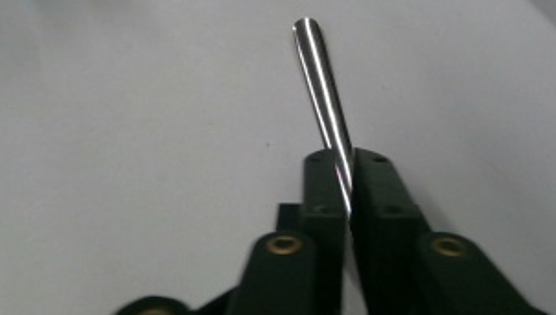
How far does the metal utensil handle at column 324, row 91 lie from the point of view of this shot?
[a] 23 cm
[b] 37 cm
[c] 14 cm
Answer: c
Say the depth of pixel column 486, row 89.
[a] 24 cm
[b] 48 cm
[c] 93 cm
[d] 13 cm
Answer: d
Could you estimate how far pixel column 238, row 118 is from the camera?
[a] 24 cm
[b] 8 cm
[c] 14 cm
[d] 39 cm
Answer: c
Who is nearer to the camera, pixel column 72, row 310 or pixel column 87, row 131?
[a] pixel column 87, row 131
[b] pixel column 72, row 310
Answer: b
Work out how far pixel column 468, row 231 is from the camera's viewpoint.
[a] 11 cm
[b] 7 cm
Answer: a
